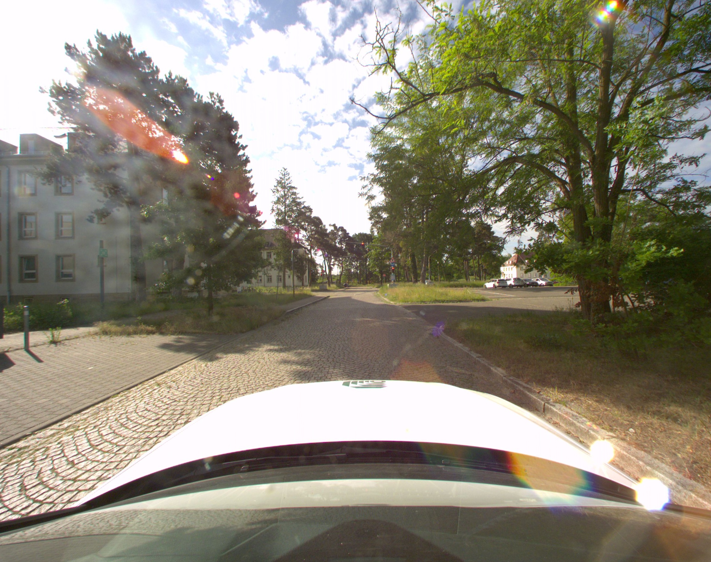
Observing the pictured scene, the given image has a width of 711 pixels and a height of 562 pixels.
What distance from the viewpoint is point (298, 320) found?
1112 centimetres

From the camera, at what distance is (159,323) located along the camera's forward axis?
9760 mm

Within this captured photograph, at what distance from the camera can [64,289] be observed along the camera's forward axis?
852 inches

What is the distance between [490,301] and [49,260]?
34337 mm

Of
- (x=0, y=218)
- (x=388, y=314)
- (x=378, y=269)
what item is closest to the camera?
(x=388, y=314)

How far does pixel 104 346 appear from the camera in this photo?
23.4ft

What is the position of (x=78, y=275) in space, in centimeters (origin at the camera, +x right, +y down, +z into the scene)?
(-2301, -27, 2169)

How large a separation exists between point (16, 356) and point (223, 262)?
7.11 metres

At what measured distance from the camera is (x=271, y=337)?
26.2ft

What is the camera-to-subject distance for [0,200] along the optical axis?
21.7 metres

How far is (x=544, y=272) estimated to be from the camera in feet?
14.3

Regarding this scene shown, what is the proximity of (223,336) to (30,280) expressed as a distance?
26193mm

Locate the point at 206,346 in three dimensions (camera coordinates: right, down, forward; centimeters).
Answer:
(-420, 179, 724)

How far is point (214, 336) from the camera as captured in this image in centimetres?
852

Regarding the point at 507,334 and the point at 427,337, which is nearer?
the point at 507,334

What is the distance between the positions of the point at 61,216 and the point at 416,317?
29.6 meters

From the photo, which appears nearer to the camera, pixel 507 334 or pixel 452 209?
pixel 507 334

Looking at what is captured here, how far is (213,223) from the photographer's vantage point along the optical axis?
35.1 ft

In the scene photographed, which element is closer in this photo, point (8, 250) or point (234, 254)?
point (234, 254)

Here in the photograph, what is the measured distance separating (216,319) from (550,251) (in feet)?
37.5

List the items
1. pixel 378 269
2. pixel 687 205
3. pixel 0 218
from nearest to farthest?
1. pixel 687 205
2. pixel 0 218
3. pixel 378 269

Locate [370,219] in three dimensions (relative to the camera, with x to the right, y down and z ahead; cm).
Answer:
(39, -228, 1016)

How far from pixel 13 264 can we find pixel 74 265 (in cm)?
445
